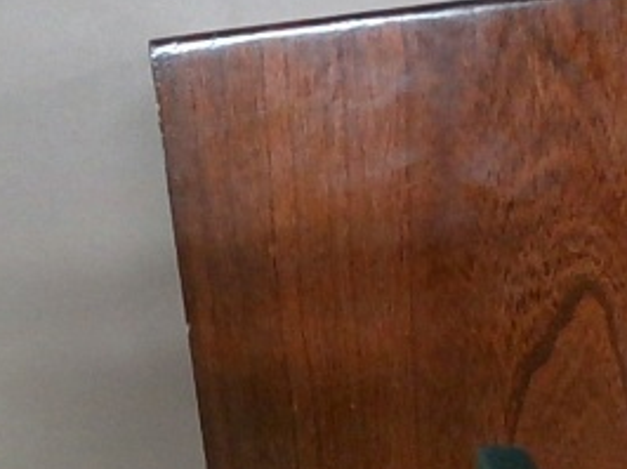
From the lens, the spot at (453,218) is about thirty-six centimetres away.
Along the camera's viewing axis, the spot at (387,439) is thirty-eight centimetres out.
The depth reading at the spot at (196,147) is thirty-five centimetres.
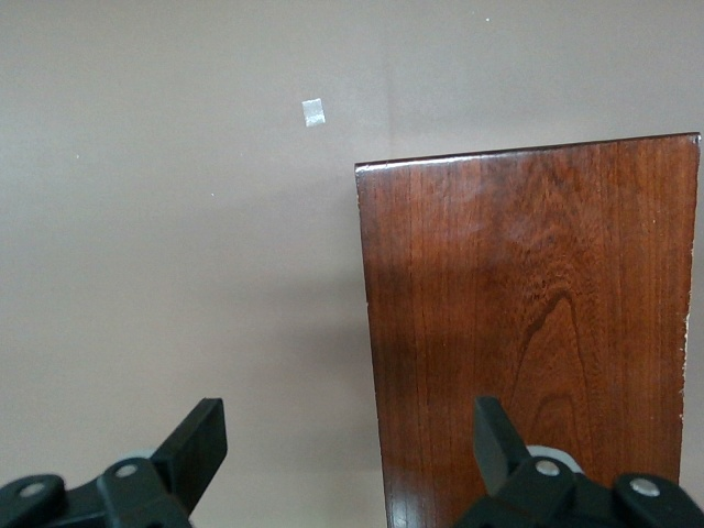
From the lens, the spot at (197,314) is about fifty-eight centimetres away.
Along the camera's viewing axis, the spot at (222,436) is fifteen centimetres out.
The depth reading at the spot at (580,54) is forty-nine centimetres.
